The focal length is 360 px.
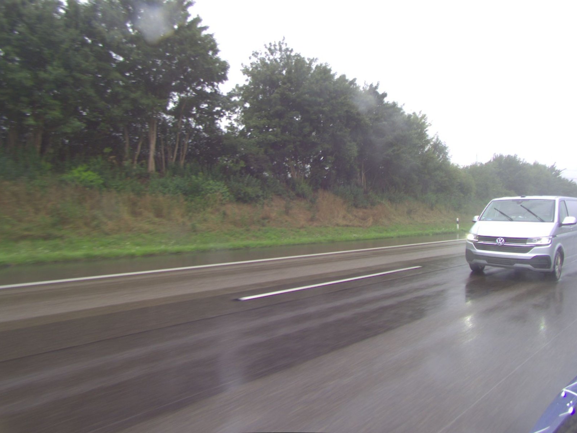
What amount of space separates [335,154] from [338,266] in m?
19.8

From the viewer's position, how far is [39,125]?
16903mm

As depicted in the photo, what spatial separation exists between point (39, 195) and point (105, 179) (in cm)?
330

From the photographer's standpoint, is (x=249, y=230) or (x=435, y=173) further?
(x=435, y=173)

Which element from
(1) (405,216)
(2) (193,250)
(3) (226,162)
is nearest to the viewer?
(2) (193,250)

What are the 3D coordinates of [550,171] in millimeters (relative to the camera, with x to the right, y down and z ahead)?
(47559, -7947, 65218)

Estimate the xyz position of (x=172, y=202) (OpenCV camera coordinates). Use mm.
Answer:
(-5865, -678, 18092)

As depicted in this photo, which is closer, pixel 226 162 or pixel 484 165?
pixel 226 162

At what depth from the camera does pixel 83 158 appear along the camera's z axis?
18.3 m

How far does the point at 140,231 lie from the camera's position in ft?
51.5

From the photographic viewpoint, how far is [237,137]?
75.0 ft

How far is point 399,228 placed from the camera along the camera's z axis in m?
27.5

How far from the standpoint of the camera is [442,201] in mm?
38402

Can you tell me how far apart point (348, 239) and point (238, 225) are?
6153 millimetres

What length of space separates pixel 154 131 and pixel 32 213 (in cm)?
1066

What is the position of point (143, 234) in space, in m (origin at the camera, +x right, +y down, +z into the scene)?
(-6.29, 0.76, 15.51)

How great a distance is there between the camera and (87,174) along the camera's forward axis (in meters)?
16.2

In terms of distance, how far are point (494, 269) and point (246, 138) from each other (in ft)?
63.3

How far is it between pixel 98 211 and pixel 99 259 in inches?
167

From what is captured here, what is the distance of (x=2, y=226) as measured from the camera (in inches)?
501

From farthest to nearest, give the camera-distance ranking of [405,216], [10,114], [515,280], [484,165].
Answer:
[484,165], [405,216], [10,114], [515,280]

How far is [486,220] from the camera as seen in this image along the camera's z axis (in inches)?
346
